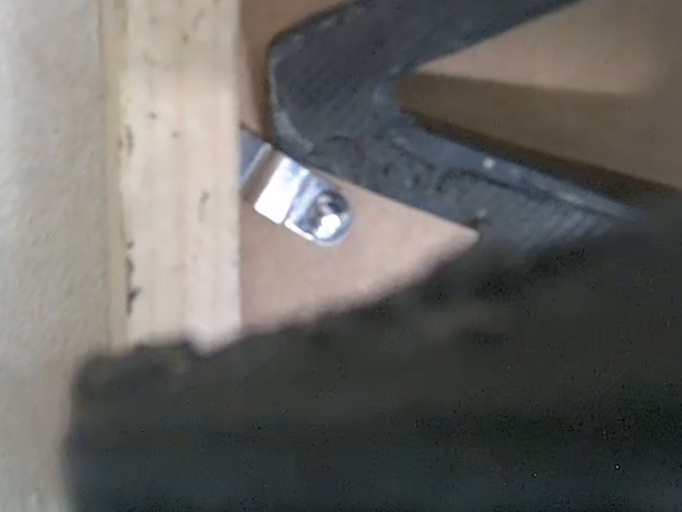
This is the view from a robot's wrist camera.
[INFO] proximity winner the spot at pixel (320, 176) vs the spot at pixel (120, 108): the spot at pixel (120, 108)
[INFO] the spot at pixel (332, 118) depth from viewpoint: 3 inches
[INFO] dist the spot at pixel (250, 169) to the spot at pixel (204, 39): 1 inch
